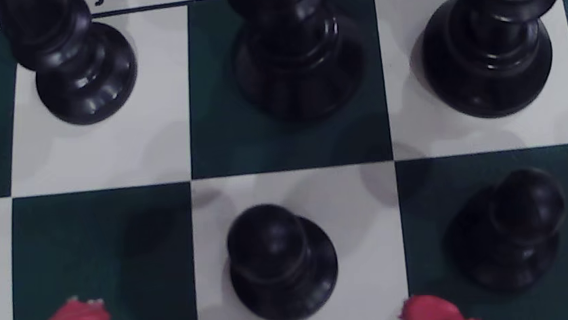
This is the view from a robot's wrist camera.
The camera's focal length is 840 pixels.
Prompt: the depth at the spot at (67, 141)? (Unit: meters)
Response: about 0.158 m

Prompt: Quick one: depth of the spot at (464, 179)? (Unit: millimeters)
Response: about 146 mm

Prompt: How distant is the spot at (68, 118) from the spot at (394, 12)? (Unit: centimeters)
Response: about 6.6 cm

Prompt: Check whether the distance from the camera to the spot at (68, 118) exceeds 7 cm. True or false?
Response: true

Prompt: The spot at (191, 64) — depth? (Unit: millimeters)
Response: about 159 mm

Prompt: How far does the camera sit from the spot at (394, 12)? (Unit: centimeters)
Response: about 15.8 cm

